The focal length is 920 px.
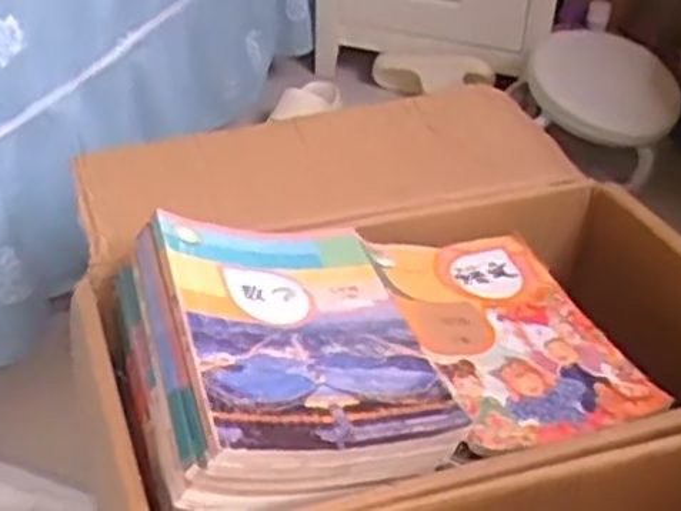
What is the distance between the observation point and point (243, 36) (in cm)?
147.9

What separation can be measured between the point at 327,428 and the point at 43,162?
1.907 ft

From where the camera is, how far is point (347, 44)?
1.85m

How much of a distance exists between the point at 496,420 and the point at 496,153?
345 millimetres

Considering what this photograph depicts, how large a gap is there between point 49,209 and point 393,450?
599 mm

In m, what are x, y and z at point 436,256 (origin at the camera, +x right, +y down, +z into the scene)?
(0.091, 0.001, 0.882)

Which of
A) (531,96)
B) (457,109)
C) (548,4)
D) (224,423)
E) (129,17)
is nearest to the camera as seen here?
(224,423)

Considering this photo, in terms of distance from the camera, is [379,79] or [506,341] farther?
[379,79]

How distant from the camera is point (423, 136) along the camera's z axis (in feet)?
3.17

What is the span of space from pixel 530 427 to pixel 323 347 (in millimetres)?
170

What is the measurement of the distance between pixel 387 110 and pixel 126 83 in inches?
15.94

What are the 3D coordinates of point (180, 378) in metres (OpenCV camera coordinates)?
(-0.111, 0.086, 0.642)

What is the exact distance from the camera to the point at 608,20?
5.698 ft

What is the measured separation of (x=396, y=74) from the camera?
1.74m

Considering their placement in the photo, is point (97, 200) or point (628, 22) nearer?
point (97, 200)

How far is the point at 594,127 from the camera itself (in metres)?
1.37

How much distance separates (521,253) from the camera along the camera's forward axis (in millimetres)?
897

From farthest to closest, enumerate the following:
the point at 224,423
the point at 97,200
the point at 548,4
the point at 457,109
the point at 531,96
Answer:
the point at 548,4
the point at 531,96
the point at 457,109
the point at 97,200
the point at 224,423

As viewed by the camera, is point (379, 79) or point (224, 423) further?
point (379, 79)

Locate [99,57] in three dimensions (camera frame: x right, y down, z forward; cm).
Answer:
(-29.2, -24.0, 112.0)

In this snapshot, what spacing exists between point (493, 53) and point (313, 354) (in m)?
1.09

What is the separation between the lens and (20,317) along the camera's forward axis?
1031 millimetres

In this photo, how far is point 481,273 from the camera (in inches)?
34.32
